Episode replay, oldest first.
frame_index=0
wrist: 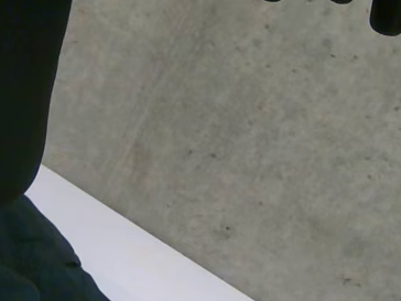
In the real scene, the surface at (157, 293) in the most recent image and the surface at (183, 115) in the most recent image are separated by 272 millimeters, point to point.
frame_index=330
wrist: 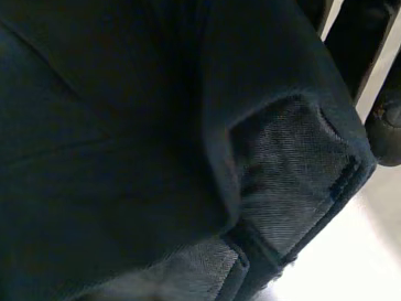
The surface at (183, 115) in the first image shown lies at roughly 700 millimeters from the camera.
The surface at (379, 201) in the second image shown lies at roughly 599 millimeters from the camera.
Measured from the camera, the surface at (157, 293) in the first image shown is 599 millimeters away.
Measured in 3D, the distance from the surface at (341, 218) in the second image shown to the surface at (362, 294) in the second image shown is 117 millimeters.
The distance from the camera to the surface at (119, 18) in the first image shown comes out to 719 millimeters.
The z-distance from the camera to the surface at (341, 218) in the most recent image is 610 millimeters.
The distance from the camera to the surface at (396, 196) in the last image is 584 millimeters.
